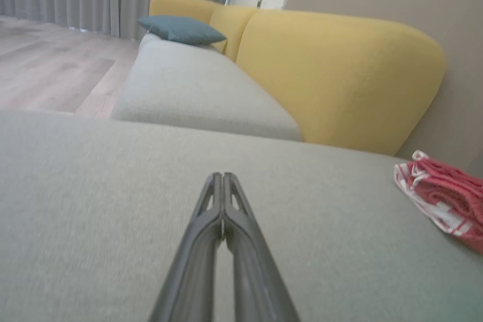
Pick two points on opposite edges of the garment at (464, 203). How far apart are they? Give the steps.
Actual size ≈ 8.9 cm
Opposite edges: (452, 235), (475, 177)
Apparent size = √((475 - 452)² + (235 - 177)²) = 62 px
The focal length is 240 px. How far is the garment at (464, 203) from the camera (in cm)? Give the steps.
Depth = focal length · actual size / apparent size = 240 · 8.9 / 62 = 34.5 cm
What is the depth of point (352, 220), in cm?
31.0
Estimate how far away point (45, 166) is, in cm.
27.2
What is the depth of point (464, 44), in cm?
63.6
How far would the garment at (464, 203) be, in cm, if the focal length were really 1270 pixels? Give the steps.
Depth = focal length · actual size / apparent size = 1270 · 8.9 / 62 = 182.3 cm
